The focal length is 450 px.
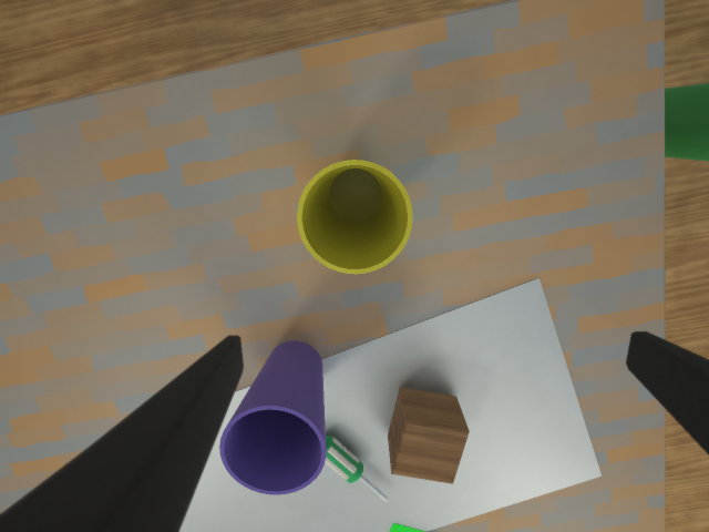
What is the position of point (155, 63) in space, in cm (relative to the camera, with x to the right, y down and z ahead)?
(-42.5, -43.2, 97.0)

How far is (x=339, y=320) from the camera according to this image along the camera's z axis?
15.76 inches

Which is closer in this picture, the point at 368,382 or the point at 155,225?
the point at 155,225

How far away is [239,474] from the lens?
31.2cm

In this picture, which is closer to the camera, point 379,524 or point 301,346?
point 301,346

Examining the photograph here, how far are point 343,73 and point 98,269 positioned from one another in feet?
0.860

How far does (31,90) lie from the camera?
0.987 metres

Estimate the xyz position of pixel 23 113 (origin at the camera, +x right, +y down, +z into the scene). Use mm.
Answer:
(-256, -118, 351)

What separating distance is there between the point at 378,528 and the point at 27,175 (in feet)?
1.503

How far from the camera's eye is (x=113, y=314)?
0.400 meters

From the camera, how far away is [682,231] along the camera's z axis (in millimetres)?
1069

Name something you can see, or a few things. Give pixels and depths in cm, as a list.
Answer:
- cup (355, 216): 36.9 cm
- screwdriver (347, 464): 41.8 cm
- block (427, 436): 37.0 cm

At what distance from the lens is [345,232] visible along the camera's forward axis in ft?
1.119

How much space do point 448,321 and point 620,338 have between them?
15.6 centimetres

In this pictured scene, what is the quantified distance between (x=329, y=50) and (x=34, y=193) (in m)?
0.264

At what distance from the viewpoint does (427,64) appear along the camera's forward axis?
0.339 m

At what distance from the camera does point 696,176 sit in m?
1.032

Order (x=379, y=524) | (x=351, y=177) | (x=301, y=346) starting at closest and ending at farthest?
(x=351, y=177), (x=301, y=346), (x=379, y=524)
